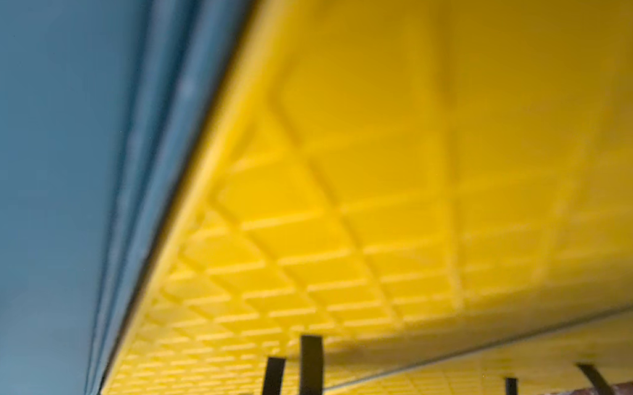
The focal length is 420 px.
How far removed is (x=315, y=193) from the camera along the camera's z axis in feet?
0.135

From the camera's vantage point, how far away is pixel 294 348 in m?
0.091

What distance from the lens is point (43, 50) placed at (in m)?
0.029

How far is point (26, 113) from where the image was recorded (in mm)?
32

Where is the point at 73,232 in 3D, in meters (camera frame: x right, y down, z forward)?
(-0.028, 0.004, 0.045)

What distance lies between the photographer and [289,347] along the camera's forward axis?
9.0cm

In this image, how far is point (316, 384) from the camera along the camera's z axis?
78 millimetres

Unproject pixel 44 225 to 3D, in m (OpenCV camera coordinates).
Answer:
(-0.030, 0.003, 0.043)

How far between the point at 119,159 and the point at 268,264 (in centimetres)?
2.3

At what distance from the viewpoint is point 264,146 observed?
35 mm

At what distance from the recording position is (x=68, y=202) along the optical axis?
40 mm

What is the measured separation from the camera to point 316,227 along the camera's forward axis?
46mm

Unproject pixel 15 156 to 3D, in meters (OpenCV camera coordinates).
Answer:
(-0.027, -0.003, 0.035)
